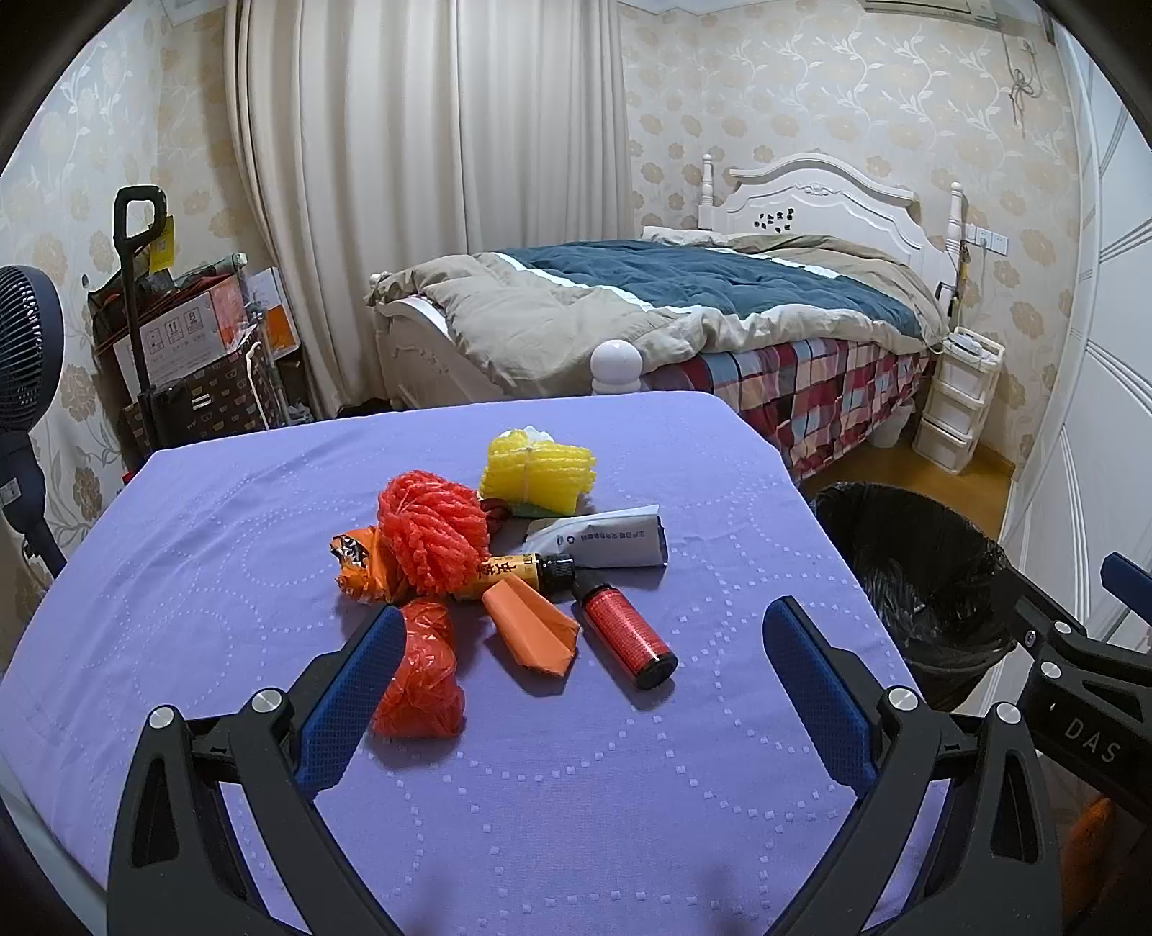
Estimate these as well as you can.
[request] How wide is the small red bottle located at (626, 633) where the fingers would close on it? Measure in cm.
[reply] Close to 2.3 centimetres.
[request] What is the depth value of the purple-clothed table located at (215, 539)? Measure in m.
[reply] It's roughly 0.279 metres from the lens.
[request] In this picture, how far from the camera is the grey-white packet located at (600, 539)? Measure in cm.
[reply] Approximately 24.8 centimetres.
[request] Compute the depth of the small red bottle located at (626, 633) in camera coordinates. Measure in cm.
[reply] Close to 19.6 centimetres.
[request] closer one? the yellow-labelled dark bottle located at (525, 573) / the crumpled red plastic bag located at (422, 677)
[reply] the crumpled red plastic bag
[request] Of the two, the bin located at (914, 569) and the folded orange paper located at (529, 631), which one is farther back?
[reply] It's the bin.
